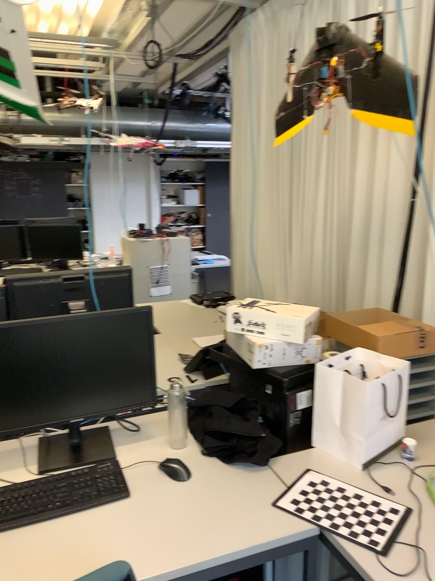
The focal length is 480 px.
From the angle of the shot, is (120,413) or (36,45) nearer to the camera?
(120,413)

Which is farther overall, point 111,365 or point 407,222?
point 407,222

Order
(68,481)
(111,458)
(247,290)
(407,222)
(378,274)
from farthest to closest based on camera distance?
(247,290)
(378,274)
(407,222)
(111,458)
(68,481)

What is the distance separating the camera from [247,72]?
11.9 ft

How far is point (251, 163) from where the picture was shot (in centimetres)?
372

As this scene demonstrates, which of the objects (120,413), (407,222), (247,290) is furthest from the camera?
(247,290)

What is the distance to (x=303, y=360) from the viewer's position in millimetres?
1743

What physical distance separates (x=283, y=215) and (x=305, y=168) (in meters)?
0.45

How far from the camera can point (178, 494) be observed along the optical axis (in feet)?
4.59

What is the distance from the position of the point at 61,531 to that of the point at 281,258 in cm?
250

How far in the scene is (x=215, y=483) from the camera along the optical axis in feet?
4.78

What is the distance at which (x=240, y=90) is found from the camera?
376cm

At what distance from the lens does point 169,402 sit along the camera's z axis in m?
2.06

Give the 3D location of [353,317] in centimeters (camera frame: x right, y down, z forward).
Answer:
(57, 14, 200)

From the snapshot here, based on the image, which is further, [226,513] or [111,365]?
[111,365]

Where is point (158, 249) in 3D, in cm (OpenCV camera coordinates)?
(-56, -33, 469)

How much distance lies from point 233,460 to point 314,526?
1.18ft

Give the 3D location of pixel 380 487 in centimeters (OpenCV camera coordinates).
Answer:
(49, 60, 143)

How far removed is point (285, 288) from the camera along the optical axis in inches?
134

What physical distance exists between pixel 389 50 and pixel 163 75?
3.20 meters

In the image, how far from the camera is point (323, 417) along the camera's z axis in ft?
5.30

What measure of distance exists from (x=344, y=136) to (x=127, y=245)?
2.57 meters

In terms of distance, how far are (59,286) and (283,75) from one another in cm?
201
